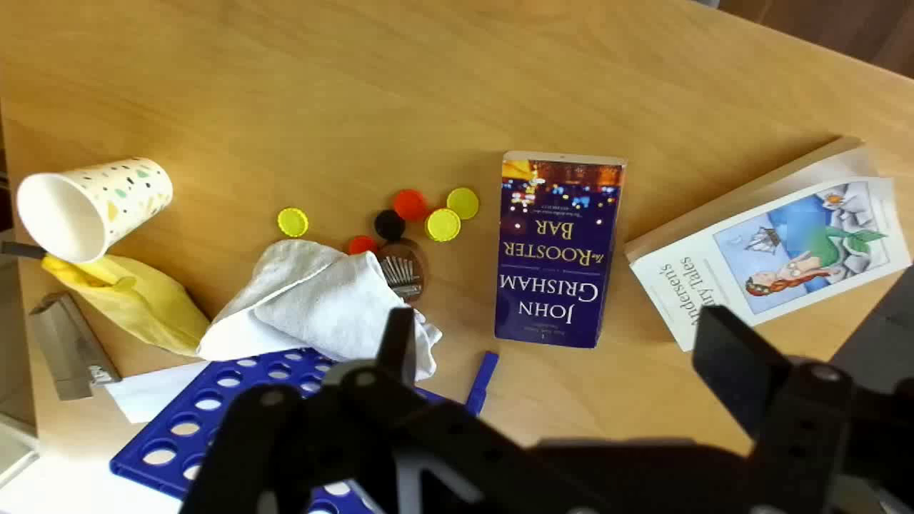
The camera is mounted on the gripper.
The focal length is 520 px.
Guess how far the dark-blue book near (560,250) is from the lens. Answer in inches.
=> Roughly 19 inches from the viewpoint.
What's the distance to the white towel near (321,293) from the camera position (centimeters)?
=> I'd estimate 51 centimeters.
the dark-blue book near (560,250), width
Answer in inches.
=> Close to 4 inches.
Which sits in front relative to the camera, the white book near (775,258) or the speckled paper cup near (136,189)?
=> The white book, by the look of it.
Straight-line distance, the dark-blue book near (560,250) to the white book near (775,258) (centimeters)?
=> Just about 18 centimeters.
